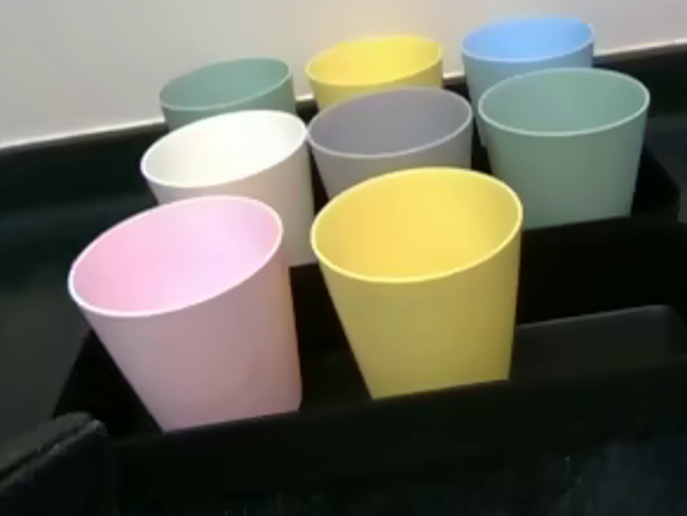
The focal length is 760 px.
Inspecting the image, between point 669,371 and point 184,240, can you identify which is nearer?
point 669,371

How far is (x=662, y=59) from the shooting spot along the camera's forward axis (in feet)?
1.481

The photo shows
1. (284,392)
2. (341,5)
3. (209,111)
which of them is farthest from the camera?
(341,5)

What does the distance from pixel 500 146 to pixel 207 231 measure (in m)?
0.125

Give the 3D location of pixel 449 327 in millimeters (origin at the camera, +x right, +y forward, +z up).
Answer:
(35, 244, -22)

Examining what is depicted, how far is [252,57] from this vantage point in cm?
46.6

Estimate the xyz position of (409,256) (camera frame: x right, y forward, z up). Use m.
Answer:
(0.026, 0.295, 0.001)

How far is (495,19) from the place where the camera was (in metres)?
0.453

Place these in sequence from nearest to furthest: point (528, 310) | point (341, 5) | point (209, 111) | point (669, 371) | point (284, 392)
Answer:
point (669, 371), point (284, 392), point (528, 310), point (209, 111), point (341, 5)

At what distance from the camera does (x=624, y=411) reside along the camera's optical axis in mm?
259

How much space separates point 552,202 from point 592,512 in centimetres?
13.1

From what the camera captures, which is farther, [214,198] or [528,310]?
[528,310]

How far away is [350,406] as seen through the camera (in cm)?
26.0

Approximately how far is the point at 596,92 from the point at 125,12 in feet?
0.900

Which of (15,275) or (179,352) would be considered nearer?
(179,352)

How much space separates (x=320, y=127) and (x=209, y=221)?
73 millimetres

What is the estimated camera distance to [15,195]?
1.647 ft

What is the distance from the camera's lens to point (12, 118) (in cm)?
48.7

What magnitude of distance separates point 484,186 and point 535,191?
5.9 cm

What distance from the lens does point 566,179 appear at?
0.313 metres

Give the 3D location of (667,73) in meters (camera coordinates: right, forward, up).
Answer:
(0.204, 0.455, 0.116)

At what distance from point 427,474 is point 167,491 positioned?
0.312 feet

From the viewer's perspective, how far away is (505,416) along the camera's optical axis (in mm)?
261
